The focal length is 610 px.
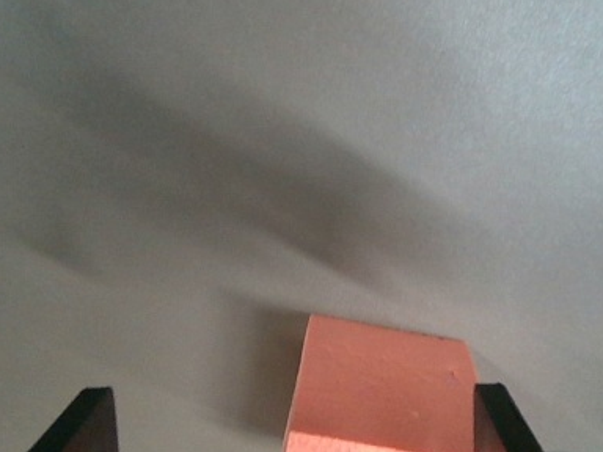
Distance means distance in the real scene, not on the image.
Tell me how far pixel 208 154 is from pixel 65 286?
0.250ft

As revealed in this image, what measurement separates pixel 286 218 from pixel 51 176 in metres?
0.083

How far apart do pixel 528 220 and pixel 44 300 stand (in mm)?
177

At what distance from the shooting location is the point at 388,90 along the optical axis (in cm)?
19.1

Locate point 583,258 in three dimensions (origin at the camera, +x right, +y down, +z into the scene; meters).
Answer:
(0.098, 0.011, 0.207)

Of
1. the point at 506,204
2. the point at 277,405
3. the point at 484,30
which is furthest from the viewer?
the point at 277,405

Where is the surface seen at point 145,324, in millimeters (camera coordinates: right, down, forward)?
(-58, 36, 233)

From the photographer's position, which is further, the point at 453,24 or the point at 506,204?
the point at 506,204

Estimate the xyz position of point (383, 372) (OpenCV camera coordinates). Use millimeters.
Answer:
(27, 47, 199)

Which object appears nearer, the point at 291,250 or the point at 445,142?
the point at 445,142

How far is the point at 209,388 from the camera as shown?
242mm

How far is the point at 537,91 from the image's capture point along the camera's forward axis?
187mm

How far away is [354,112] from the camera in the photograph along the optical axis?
0.195 meters

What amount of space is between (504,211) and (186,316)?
0.121m

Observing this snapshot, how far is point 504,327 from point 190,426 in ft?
0.419

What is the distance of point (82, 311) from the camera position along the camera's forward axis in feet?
0.767

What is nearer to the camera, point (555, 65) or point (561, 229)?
point (555, 65)

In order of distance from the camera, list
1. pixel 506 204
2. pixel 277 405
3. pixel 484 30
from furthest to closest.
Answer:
pixel 277 405 → pixel 506 204 → pixel 484 30

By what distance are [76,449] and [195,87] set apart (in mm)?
112

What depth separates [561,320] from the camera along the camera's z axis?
218mm

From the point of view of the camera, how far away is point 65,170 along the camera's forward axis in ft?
0.698

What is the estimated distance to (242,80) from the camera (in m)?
0.195

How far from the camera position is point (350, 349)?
0.208 metres
